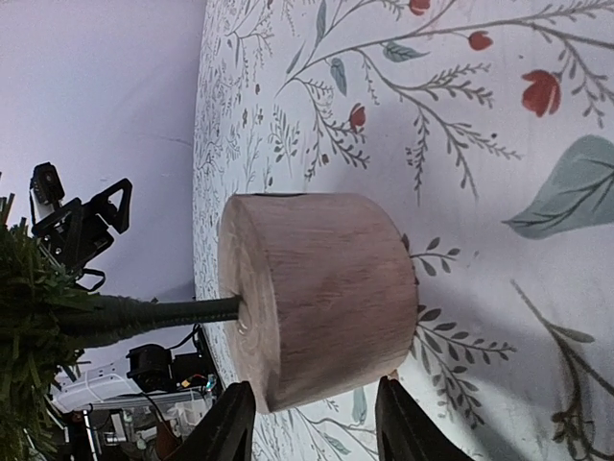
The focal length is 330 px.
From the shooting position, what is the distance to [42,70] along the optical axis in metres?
0.478

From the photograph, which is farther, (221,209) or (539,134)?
(221,209)

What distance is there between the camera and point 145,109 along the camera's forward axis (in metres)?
0.611

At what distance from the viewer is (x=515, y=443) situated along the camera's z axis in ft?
0.209

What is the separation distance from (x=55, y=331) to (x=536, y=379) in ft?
0.484

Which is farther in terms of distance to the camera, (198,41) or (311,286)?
(198,41)

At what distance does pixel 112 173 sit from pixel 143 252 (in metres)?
0.192

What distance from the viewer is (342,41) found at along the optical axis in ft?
0.432

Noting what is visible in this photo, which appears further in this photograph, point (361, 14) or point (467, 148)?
point (361, 14)

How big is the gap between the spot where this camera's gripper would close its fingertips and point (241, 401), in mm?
23

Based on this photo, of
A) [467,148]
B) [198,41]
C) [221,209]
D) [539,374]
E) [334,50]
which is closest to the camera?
[539,374]

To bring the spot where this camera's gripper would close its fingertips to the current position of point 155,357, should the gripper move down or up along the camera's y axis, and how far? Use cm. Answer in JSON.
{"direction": "down", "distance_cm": 18.3}

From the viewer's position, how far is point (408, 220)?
10.5cm

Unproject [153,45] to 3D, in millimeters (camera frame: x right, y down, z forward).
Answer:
(-335, -396, 579)

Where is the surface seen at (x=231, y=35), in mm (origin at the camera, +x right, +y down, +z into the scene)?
(-88, -223, 325)

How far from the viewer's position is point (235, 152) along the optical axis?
1.011 ft

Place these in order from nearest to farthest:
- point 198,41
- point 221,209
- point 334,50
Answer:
point 334,50
point 221,209
point 198,41

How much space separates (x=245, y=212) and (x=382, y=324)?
5.5cm

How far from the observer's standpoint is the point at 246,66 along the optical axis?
0.890ft

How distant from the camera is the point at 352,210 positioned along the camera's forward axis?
111 millimetres

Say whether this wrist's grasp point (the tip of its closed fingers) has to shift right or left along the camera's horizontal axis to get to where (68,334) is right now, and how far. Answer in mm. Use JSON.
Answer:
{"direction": "left", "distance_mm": 87}

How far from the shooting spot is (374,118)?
0.117m

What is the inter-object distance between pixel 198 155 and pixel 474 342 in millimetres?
558

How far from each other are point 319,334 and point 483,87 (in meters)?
0.081

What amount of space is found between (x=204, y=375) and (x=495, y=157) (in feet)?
2.012

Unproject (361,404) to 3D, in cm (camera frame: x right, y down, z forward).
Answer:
(2.4, 8.0, 13.2)

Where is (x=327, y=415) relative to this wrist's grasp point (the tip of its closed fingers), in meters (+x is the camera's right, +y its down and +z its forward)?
(0.009, 0.051, 0.068)
